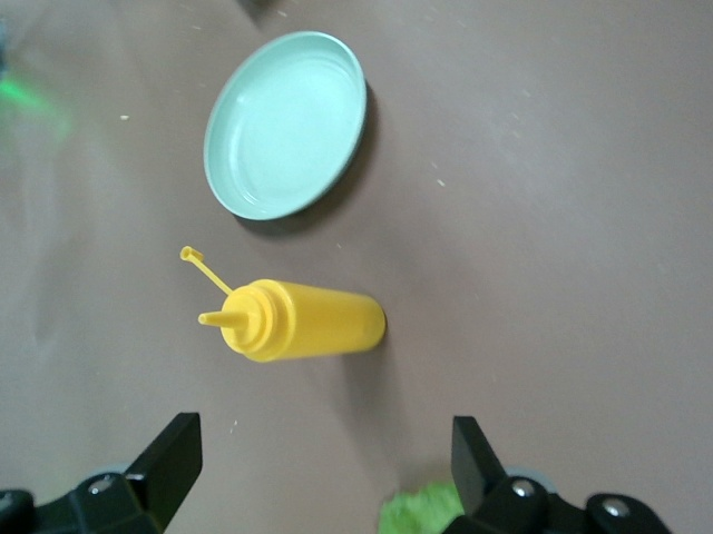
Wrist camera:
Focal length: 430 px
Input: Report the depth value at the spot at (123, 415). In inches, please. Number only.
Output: 19.6
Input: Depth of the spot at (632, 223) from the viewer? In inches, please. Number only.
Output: 11.4
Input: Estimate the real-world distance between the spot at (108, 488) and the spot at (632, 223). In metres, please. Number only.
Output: 0.319
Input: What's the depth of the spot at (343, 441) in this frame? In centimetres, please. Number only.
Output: 35.9
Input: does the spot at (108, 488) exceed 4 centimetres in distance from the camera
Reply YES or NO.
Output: YES
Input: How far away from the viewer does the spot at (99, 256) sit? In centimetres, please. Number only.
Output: 57.8
